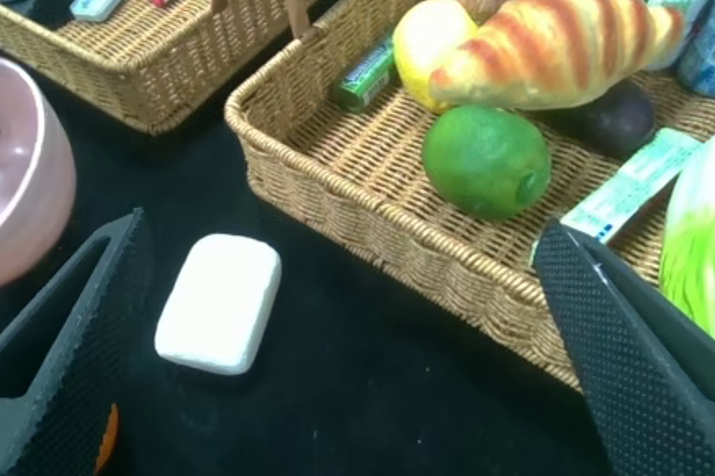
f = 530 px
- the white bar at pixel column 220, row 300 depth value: 32.2 cm
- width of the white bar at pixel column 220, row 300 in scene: 6.3 cm
